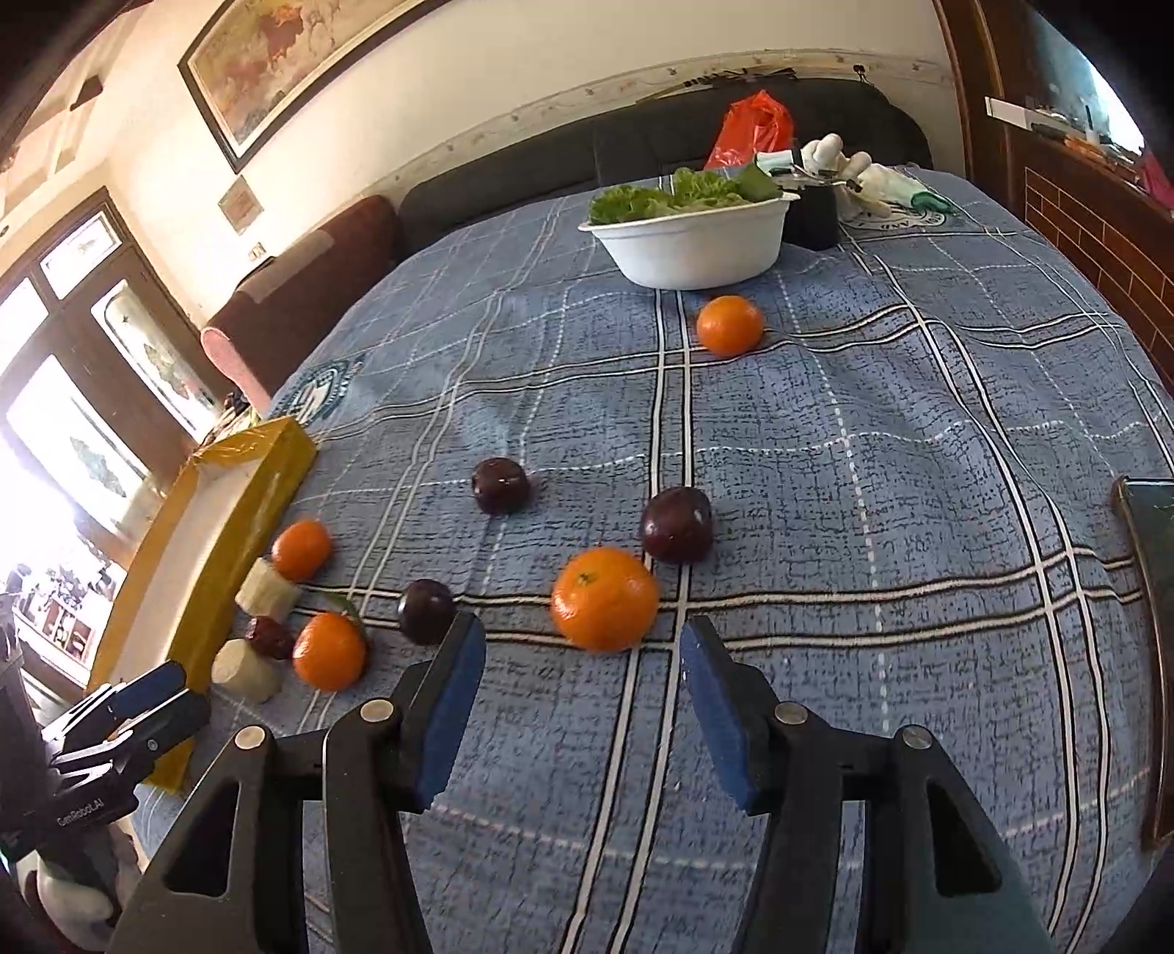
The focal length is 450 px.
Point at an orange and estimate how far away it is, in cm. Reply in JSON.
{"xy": [605, 597], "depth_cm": 13.5}
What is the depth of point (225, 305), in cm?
98.3
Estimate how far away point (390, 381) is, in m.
0.35
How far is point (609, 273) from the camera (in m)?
0.33
